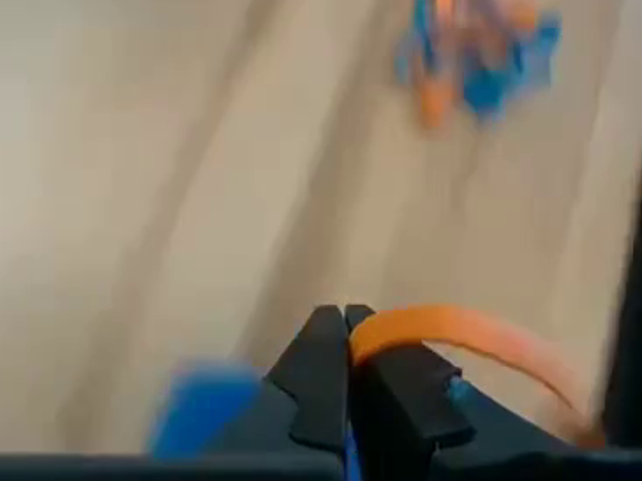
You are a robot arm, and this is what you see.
depth at point column 170, row 150 (centimeters) = 20
point column 641, row 356 depth from viewpoint (centimeters) = 30
point column 552, row 94 z distance from camera (centimeters) = 30
point column 256, row 268 depth estimate (centimeters) = 21
point column 390, row 187 depth value (centimeters) = 24
depth to point column 194, row 238 (centimeters) = 20
point column 247, row 355 depth value (centimeters) = 21
